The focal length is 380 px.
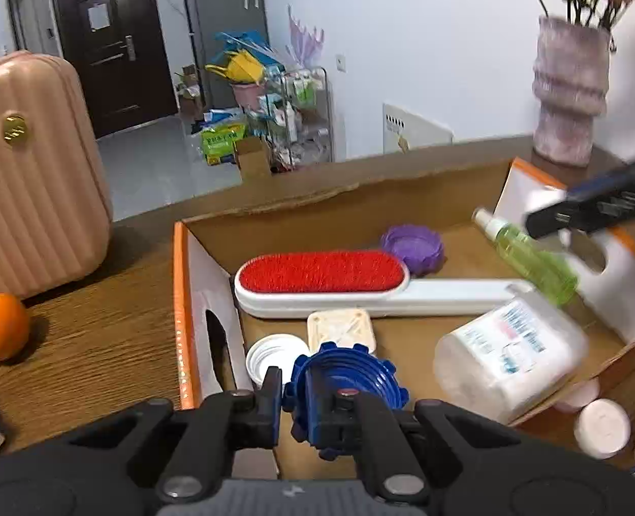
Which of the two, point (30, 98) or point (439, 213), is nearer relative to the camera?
point (30, 98)

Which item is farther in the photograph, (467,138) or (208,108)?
(208,108)

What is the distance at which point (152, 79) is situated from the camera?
378.4cm

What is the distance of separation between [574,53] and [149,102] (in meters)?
4.511

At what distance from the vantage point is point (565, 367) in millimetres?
179

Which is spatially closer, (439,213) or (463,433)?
(463,433)

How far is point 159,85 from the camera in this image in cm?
386.5

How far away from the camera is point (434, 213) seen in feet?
1.147

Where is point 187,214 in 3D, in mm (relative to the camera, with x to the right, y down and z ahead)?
(-157, -54, 439)

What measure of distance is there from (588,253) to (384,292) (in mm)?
193

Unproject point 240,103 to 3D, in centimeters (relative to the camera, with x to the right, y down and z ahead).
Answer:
(-54.2, -112.5, 255.2)

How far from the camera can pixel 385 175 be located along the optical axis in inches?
19.17

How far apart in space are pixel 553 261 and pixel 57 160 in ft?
1.418

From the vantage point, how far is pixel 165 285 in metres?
0.330

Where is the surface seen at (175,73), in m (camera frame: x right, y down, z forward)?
(-1.619, -2.187, 3.848)

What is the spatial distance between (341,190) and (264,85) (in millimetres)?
2047

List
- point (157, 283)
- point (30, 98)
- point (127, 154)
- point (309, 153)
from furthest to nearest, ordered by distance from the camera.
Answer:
point (127, 154) → point (309, 153) → point (157, 283) → point (30, 98)

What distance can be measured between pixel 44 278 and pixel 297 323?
260mm

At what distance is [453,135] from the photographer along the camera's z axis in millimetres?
1122

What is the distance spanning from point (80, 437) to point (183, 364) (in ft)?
0.337

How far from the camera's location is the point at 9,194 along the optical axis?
252 millimetres

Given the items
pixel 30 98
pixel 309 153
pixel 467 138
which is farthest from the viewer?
pixel 309 153

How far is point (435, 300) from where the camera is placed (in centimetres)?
26.3
